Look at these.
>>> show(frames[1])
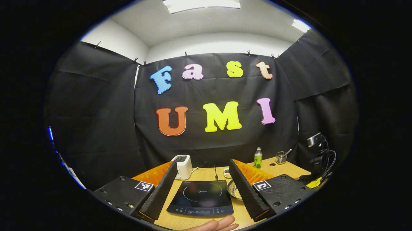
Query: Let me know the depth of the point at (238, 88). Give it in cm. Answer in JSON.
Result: {"value_cm": 92.5}
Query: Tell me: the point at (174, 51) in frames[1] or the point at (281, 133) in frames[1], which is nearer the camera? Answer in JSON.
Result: {"value": "point at (281, 133) in frames[1]"}
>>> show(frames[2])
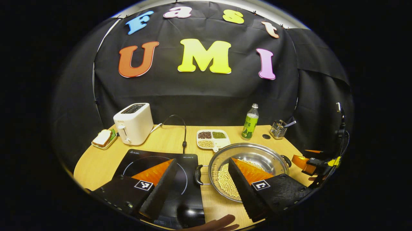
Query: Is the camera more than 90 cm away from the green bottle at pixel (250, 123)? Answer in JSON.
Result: {"value": false}
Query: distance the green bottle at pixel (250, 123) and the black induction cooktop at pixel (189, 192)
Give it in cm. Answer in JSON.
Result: {"value_cm": 39.1}
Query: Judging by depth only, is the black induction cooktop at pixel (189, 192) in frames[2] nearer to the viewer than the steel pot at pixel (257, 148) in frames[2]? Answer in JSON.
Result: {"value": true}
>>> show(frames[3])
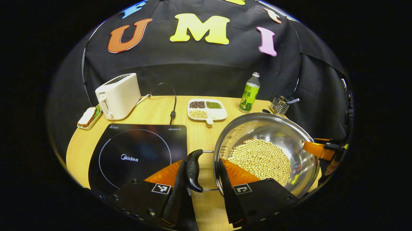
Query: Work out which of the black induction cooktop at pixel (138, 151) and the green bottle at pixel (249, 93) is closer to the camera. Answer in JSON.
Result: {"value": "black induction cooktop"}
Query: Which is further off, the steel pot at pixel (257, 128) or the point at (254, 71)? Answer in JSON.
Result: {"value": "point at (254, 71)"}
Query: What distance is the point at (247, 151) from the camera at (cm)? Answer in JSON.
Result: {"value_cm": 20.7}
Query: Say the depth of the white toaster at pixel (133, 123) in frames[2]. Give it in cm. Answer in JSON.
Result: {"value_cm": 34.1}
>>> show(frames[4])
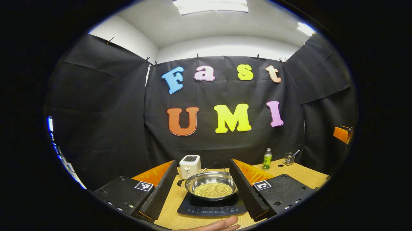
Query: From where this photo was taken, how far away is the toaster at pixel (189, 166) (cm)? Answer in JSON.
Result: {"value_cm": 55.7}
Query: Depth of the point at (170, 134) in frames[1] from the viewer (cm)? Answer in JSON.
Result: {"value_cm": 89.2}
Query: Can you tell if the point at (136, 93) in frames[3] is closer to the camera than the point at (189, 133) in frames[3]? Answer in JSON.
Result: {"value": false}
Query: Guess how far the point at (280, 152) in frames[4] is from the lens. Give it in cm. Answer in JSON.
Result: {"value_cm": 72.9}
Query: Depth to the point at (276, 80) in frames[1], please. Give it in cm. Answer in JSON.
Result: {"value_cm": 84.9}
